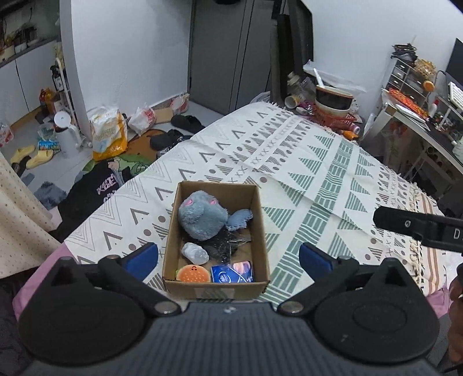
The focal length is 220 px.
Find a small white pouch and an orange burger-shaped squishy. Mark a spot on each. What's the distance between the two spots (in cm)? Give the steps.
Small white pouch: at (195, 253), depth: about 37.4 cm
Orange burger-shaped squishy: at (192, 273), depth: about 35.3 cm
Difference in the image plane: about 3.2 cm
Depth difference = 37.4 - 35.3 = 2.1 cm
Total distance = sqrt(difference in the image plane^2 + depth difference^2) = sqrt(3.2^2 + 2.1^2) = 3.8 cm
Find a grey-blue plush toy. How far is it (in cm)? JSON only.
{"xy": [201, 217], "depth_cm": 37.3}
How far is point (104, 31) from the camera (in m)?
0.822
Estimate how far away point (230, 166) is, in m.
0.587
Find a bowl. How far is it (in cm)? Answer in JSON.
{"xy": [333, 104], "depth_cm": 73.5}
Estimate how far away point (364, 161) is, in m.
0.675
